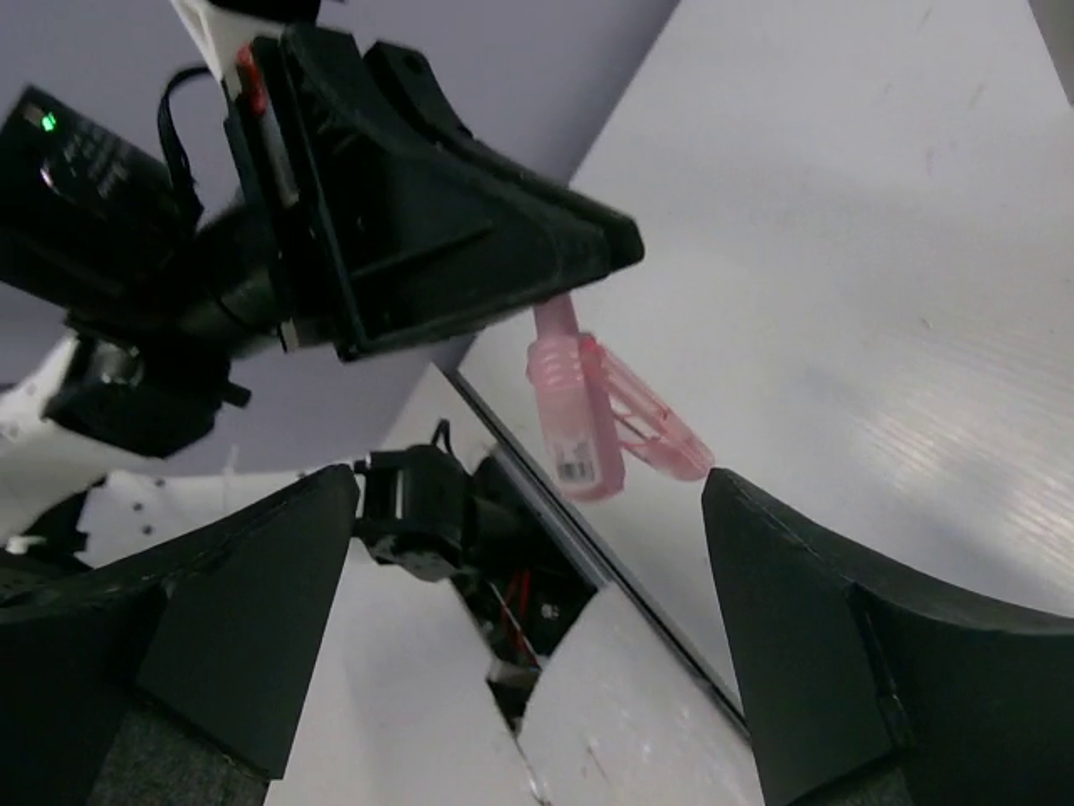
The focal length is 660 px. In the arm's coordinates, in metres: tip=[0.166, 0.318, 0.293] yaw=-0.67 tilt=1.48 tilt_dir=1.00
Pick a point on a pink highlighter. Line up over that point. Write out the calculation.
Pink highlighter: at (598, 410)
Spot straight below the gripper: (971, 654)
Offset right in the image ≈ -0.007 m
Offset up in the image ≈ 0.034 m
Image right, in the arm's axes = (cos(yaw), sin(yaw)) = (cos(-0.67), sin(-0.67)) = (0.784, -0.621)
Image up, in the arm's axes = (-sin(yaw), cos(yaw)) = (0.621, 0.784)
Move = offset right · image right + offset up · image up = -0.007 · (0.784, -0.621) + 0.034 · (0.621, 0.784) = (0.016, 0.031) m
Target = tip + move = (0.166, 0.318) + (0.016, 0.031) = (0.182, 0.349) m
Length of the move = √(0.016² + 0.031²) = 0.035 m
Already lined up (within 0.02 m)? 0.035 ≥ 0.02, so no
